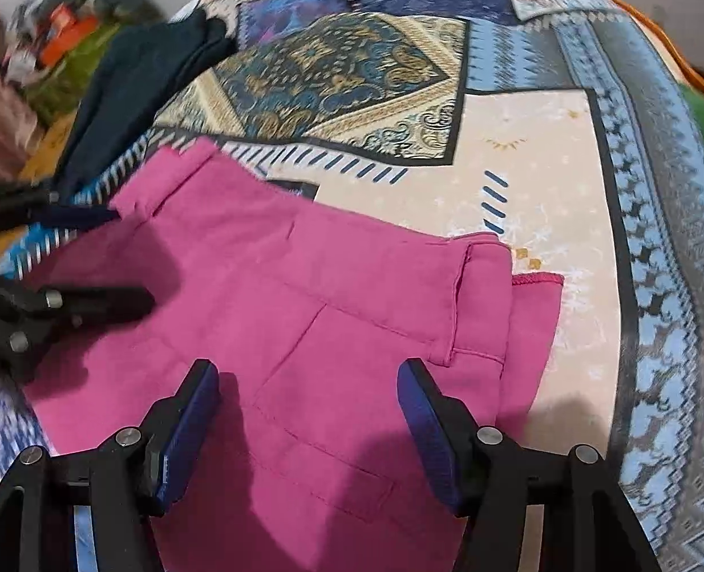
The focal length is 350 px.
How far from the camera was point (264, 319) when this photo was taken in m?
0.134

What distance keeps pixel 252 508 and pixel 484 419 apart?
0.263 feet

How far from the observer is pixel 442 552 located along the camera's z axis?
83 millimetres

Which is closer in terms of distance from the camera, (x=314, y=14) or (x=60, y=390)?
(x=60, y=390)

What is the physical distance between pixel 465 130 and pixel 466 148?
1.8 cm

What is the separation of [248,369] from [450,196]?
13.3 centimetres

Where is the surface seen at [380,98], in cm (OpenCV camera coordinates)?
(2.3, -13.0, 22.2)

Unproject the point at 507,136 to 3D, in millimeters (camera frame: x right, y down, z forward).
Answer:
(97, -89, 186)

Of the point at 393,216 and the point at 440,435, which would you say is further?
the point at 393,216

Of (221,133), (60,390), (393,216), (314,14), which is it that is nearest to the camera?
(60,390)

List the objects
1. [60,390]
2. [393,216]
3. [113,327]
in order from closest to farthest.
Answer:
[60,390]
[113,327]
[393,216]

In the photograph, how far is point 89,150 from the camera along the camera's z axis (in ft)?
0.945

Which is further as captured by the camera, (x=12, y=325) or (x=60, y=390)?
(x=60, y=390)

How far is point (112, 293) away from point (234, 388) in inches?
2.71

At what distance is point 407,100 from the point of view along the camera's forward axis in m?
0.223

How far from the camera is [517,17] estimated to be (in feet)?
0.811

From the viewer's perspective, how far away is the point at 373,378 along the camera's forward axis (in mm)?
119

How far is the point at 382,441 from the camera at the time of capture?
0.106 meters

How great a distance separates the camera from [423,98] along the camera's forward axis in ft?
0.730

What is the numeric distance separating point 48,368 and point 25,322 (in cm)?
3.8

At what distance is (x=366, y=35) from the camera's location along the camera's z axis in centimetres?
23.8

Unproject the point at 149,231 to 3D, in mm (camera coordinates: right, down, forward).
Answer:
(-108, -29, 165)

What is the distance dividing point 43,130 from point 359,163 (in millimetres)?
1925
